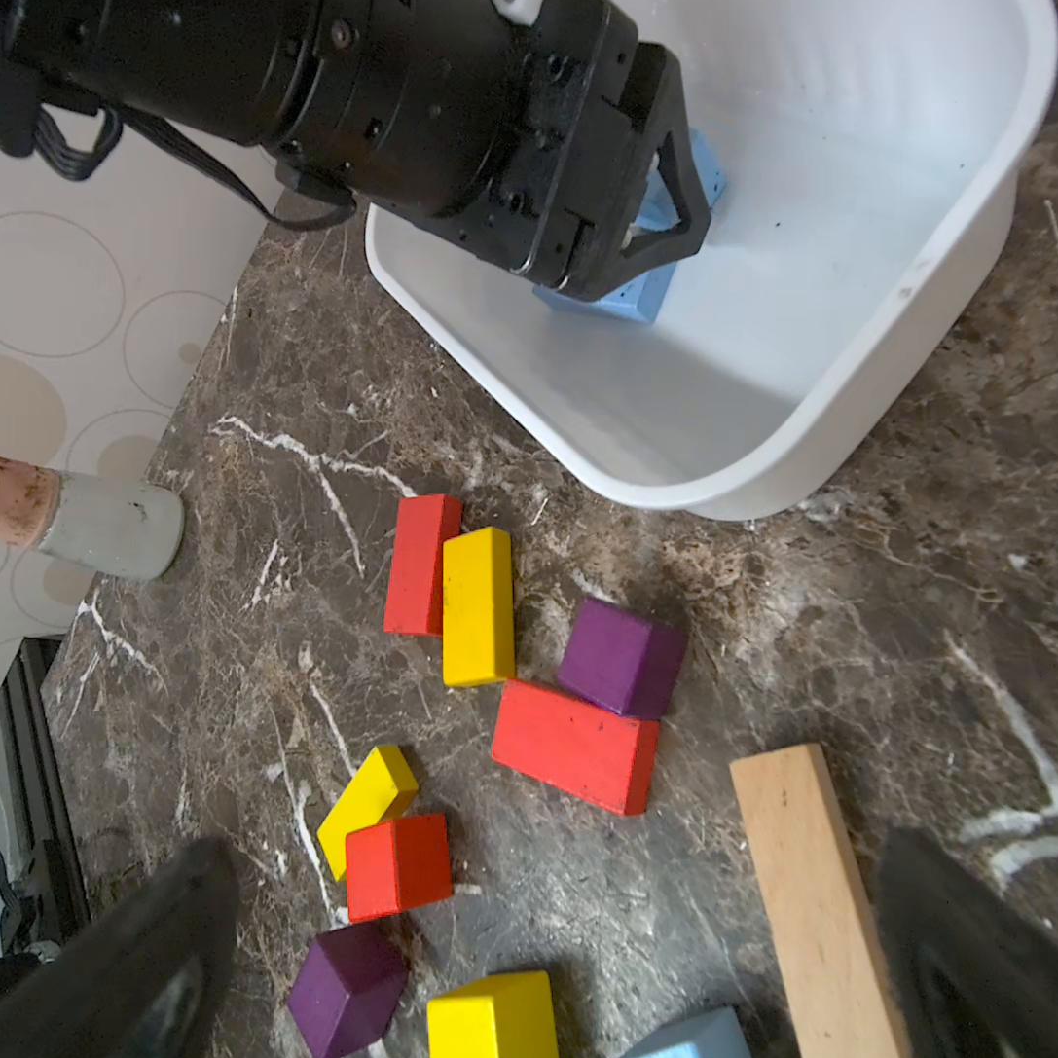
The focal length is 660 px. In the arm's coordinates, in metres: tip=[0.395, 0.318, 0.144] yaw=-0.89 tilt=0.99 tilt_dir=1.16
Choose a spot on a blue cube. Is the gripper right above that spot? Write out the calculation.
Blue cube: at (632, 308)
Spot straight below the gripper: (795, 823)
Gap right in the picture ≈ -0.041 m
Gap up in the picture ≈ 0.175 m
Picture right, in the arm's axes = (cos(yaw), sin(yaw)) = (cos(-0.89), sin(-0.89)) = (0.629, -0.777)
Picture up, in the arm's axes = (-sin(yaw), cos(yaw)) = (0.777, 0.629)
Move = gap right × picture right + gap up × picture up = -0.041 × (0.629, -0.777) + 0.175 × (0.777, 0.629) = (0.110, 0.142) m
New position = tip + move = (0.395, 0.318) + (0.110, 0.142) = (0.505, 0.460) m
Distance to move = √(0.110² + 0.142²) = 0.180 m
Lined up (within 0.02 m)? 0.180 ≥ 0.02, so no
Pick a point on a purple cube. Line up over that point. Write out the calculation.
Purple cube: at (619, 668)
Spot straight below the gripper: (795, 823)
Gap right in the picture ≈ -0.046 m
Gap up in the picture ≈ 0.041 m
Picture right, in the arm's axes = (cos(yaw), sin(yaw)) = (cos(-0.89), sin(-0.89)) = (0.629, -0.777)
Picture up, in the arm's axes = (-sin(yaw), cos(yaw)) = (0.777, 0.629)
Move = gap right × picture right + gap up × picture up = -0.046 × (0.629, -0.777) + 0.041 × (0.777, 0.629) = (0.003, 0.062) m
New position = tip + move = (0.395, 0.318) + (0.003, 0.062) = (0.398, 0.380) m
Distance to move = √(0.003² + 0.062²) = 0.062 m
Lined up before the move (within 0.02 m)? 0.062 ≥ 0.02, so no
